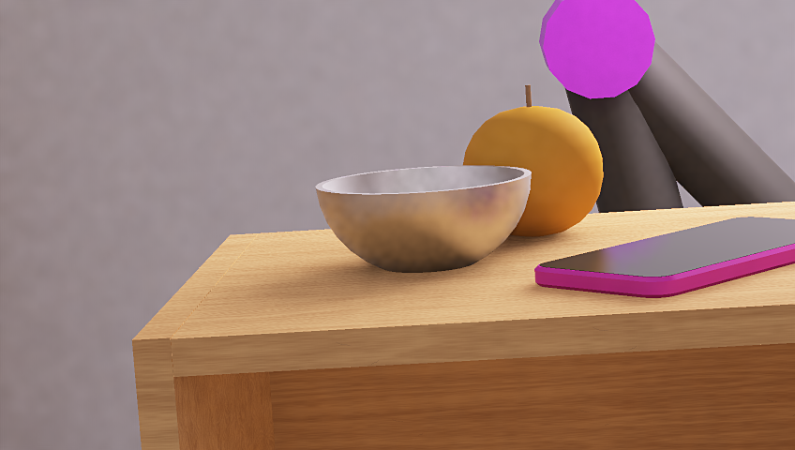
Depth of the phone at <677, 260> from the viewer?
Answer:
0.76 meters
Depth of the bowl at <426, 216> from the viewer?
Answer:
0.80 meters
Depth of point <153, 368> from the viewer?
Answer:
0.72 meters
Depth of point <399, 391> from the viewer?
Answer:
0.98 meters
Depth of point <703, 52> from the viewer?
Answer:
3.48 meters
